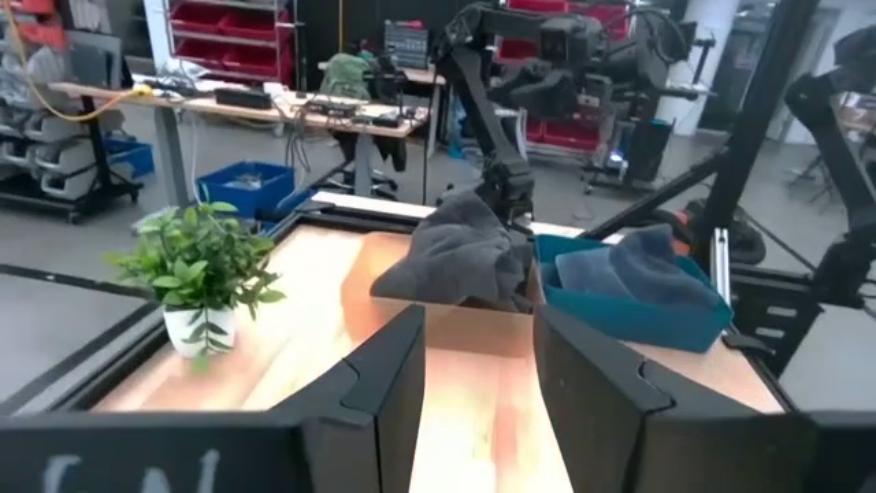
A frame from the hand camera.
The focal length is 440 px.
**Question:** The fabric seen at column 463, row 264 within 10 in of the fingers' ends?
A. Yes
B. No
**Answer:** B

